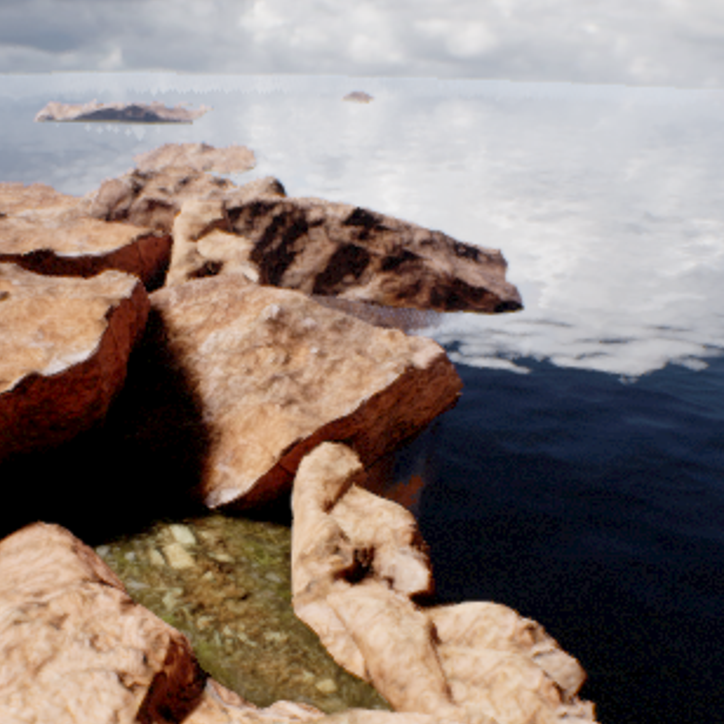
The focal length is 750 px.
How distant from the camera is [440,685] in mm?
32875

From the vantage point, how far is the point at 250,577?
39.8 metres

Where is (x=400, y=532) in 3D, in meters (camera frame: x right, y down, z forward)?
(2.03, 9.86, 43.04)

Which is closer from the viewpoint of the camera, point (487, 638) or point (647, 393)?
point (487, 638)

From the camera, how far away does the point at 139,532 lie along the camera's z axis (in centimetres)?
4060

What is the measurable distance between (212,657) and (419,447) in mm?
30576

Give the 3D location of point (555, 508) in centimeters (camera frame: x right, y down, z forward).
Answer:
(1287, 1038, 5387)

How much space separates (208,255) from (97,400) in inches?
1398

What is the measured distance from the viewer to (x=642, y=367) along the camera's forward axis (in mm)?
79213

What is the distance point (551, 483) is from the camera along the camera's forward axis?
187 feet

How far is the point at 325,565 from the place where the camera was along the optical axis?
129 ft

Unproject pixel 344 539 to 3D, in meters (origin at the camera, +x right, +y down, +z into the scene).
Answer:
(-1.10, 9.99, 41.45)

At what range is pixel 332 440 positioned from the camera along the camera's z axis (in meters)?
49.8

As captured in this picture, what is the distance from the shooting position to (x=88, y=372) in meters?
43.9

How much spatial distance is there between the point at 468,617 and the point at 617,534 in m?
16.2

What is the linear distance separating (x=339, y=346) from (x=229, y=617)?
28409 mm

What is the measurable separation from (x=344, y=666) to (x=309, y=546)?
7.70 meters

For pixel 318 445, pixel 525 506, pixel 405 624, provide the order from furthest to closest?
pixel 525 506 → pixel 318 445 → pixel 405 624

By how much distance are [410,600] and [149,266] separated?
51229mm

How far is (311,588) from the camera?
38.6 m

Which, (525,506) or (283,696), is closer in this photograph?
(283,696)

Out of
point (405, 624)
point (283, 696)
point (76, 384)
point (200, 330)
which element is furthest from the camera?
point (200, 330)
